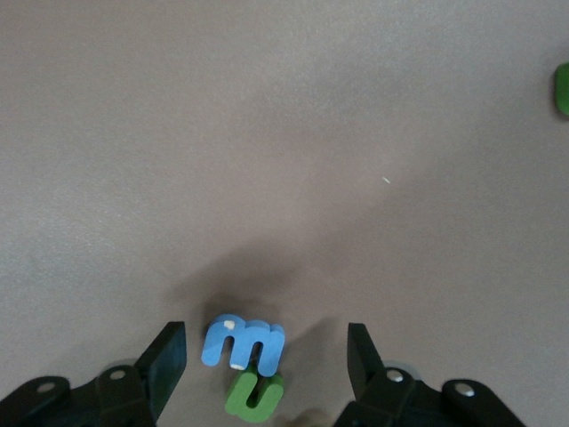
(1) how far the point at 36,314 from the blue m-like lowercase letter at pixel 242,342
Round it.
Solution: about 10 centimeters
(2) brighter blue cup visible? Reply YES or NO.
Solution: NO
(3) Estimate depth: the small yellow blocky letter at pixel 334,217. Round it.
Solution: not found
